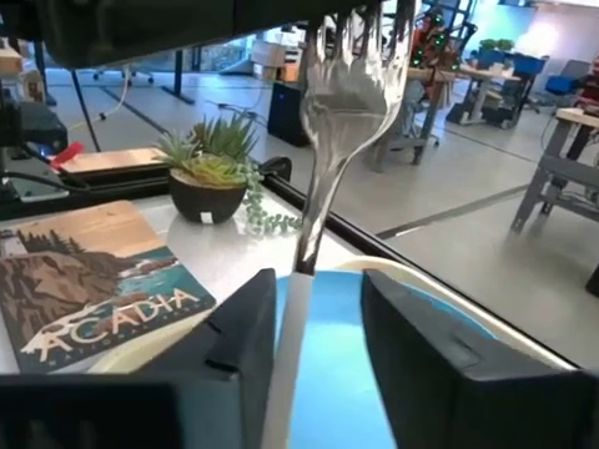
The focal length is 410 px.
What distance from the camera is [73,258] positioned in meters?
0.402

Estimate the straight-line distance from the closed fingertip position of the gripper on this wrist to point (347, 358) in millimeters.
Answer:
248

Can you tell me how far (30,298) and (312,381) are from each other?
251 mm

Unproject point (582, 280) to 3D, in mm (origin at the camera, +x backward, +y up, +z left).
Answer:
(-2244, -304, -1545)

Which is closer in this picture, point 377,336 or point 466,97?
point 377,336

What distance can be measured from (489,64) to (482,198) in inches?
89.64

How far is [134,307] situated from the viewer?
35.9 cm

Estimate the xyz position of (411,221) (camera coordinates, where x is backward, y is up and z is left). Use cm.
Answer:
(-248.7, 1.9, -67.5)

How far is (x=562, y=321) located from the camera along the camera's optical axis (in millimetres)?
1882

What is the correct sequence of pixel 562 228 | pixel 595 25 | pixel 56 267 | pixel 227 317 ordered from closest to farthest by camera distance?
pixel 227 317 → pixel 56 267 → pixel 562 228 → pixel 595 25

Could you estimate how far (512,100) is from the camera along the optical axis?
456.1 cm

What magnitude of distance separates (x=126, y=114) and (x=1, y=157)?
3125 millimetres

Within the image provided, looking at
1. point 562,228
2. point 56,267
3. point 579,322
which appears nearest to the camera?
point 56,267

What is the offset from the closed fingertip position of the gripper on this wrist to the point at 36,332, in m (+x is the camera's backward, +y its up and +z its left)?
(-0.205, -0.067, 0.216)

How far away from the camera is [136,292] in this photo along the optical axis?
0.376 meters

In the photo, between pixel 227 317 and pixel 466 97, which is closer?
pixel 227 317

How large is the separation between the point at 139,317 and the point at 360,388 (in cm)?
19.5

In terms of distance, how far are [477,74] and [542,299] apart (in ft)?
9.814

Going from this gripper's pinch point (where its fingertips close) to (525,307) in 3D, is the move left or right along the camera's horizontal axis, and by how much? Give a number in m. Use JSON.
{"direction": "right", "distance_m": 1.050}

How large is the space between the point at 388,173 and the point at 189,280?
288.0 centimetres

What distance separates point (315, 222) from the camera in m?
0.103

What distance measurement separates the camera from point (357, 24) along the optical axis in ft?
0.319

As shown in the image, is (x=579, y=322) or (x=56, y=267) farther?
(x=579, y=322)

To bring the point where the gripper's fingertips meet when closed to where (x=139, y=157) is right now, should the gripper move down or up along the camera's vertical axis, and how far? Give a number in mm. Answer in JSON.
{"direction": "up", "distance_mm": 124}

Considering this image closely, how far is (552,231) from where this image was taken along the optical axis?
2742 mm

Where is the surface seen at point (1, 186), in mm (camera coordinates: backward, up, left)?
(-452, 43, 339)

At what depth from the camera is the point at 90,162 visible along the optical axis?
59.1 centimetres
